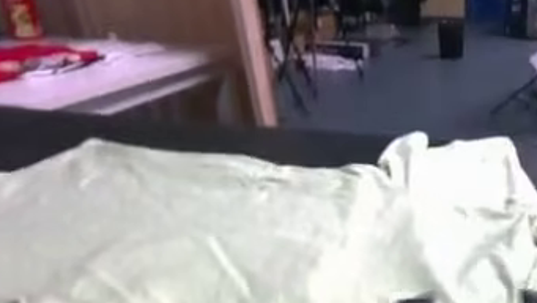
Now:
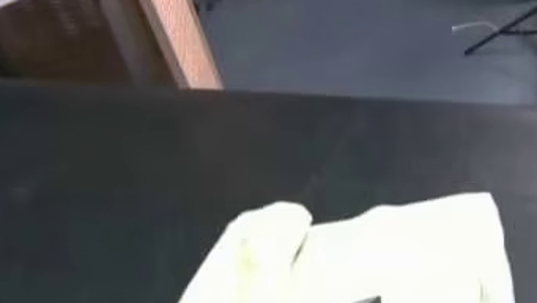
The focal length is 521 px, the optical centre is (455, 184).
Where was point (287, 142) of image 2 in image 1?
[373, 154]
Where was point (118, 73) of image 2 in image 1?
hidden
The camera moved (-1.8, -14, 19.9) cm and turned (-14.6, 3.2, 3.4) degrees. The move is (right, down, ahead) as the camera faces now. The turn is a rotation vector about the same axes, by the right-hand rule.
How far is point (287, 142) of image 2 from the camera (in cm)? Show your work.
In image 1: (373, 154)
Lens distortion: small
Without the rotation = (373, 154) rotated by (14.6, -3.2, -3.4) degrees = (332, 21)
Parallax in y = 21 − 142 = -121 px
Pixels from centre = 21 − 184 = -163 px
Depth = (focal length × move down − pixels from centre × move ahead) ÷ parallax = (521 × (-14) − (-163) × 19.9) ÷ (-121) = (-7294 − (-3243.7)) ÷ (-121) = -4050.3 ÷ (-121) = 33.5 cm
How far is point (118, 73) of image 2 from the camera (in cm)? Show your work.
In image 1: hidden, so can't triangulate
Estimated depth ≈ 104.5 cm
